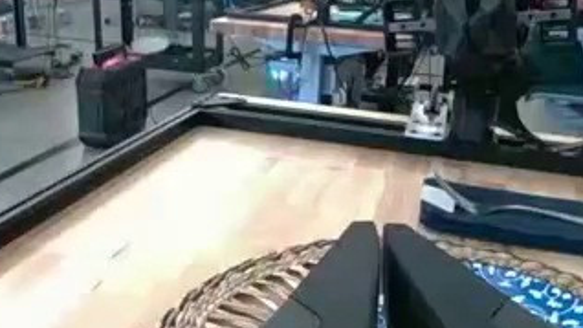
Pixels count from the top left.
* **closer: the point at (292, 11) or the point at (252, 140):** the point at (252, 140)
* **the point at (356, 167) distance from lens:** 70 cm
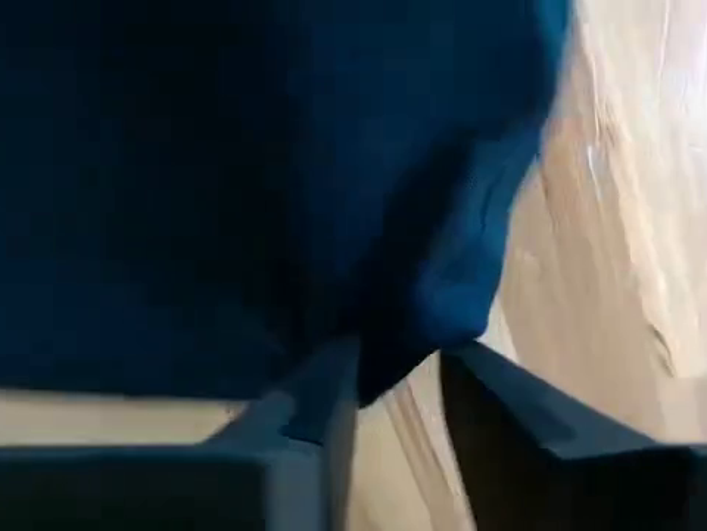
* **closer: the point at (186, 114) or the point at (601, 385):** the point at (186, 114)
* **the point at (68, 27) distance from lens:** 11 cm
